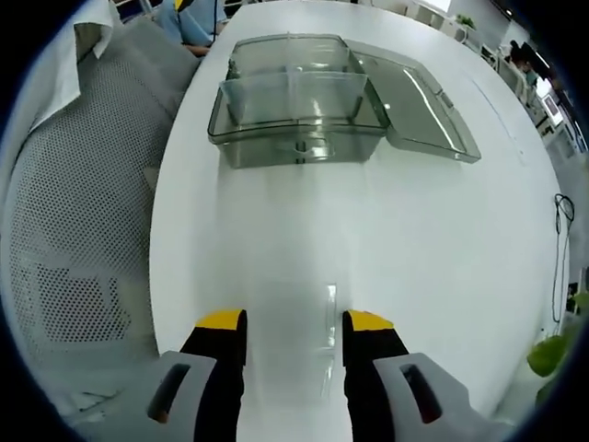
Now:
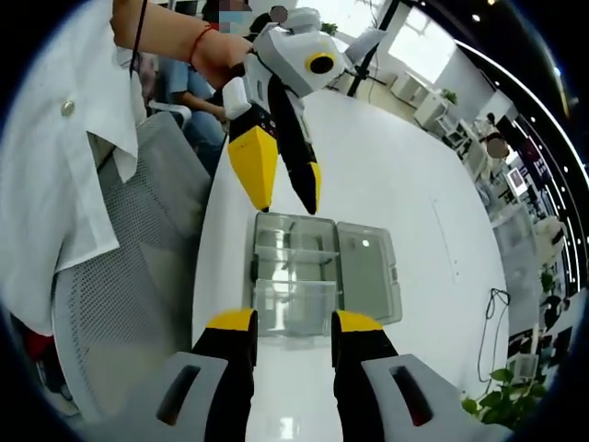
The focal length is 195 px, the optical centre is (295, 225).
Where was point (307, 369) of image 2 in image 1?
[340, 240]
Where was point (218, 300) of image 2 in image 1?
[192, 144]
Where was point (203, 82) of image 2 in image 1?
[197, 27]
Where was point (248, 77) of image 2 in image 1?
out of view
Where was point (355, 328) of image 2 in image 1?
on the gripper
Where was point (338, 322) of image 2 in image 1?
on the gripper
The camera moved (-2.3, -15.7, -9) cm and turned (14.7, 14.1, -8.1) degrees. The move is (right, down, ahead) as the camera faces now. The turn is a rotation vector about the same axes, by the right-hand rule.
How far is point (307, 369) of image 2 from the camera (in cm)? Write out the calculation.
Match in image 1: (340, 240)
Lens distortion: too large to triangulate
Depth ≈ 21.9 cm
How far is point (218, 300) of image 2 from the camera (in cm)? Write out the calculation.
Match in image 1: (192, 144)
Lens distortion: too large to triangulate
Depth ≈ 23.6 cm
